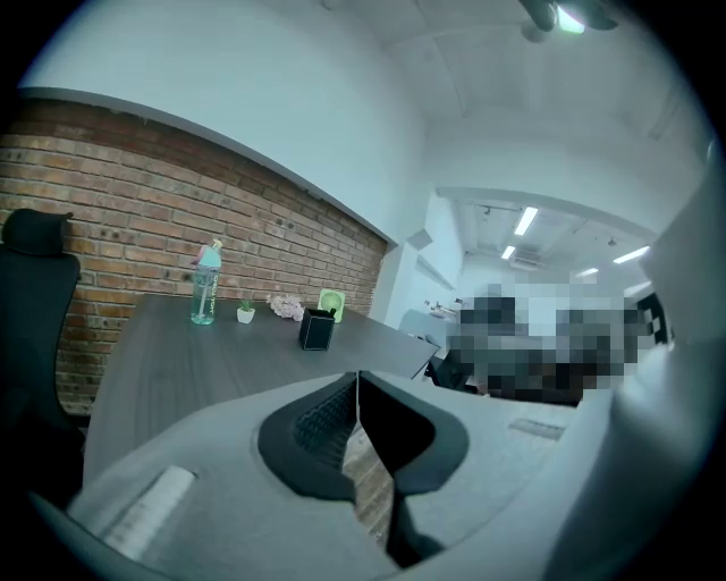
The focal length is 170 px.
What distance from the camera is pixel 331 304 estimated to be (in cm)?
89.3

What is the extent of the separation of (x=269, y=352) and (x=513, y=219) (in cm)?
466.9

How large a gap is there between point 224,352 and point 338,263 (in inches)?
39.32

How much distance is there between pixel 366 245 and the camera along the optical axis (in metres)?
1.484

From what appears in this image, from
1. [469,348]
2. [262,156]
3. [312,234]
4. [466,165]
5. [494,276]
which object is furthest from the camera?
[494,276]

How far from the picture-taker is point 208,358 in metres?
0.317

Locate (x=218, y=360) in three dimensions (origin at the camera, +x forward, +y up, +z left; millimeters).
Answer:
(328, -176, 344)

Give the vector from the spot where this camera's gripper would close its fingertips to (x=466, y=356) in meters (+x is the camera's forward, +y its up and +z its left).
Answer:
(0.017, -0.006, -0.083)

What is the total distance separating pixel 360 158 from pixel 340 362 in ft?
3.916

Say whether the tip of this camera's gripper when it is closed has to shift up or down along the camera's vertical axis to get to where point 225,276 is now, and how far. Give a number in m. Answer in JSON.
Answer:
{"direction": "up", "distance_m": 0.109}

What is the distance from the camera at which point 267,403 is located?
0.216ft

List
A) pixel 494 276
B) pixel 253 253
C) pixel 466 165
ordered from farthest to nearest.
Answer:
pixel 494 276, pixel 466 165, pixel 253 253

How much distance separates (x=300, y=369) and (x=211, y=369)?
0.713 ft

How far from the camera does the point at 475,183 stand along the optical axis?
1.336 metres

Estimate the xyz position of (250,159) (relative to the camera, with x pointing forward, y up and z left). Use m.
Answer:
(0.618, 0.615, 0.525)

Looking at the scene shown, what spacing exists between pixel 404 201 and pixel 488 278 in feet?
15.753

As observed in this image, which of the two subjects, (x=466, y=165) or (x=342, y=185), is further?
(x=466, y=165)

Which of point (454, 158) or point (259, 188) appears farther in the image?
point (454, 158)

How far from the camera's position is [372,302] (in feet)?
5.870

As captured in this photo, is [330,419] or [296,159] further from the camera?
[296,159]

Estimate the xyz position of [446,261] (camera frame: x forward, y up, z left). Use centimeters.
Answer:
(342.3, 56.9, -185.0)

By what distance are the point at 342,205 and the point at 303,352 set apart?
0.883 m

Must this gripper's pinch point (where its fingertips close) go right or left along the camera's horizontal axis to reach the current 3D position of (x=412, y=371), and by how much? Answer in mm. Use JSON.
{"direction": "right", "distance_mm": 177}

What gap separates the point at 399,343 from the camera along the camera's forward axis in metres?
0.823

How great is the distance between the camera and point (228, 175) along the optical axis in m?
0.575

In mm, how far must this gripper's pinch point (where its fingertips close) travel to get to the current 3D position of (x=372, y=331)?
817

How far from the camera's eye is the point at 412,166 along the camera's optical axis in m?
1.509
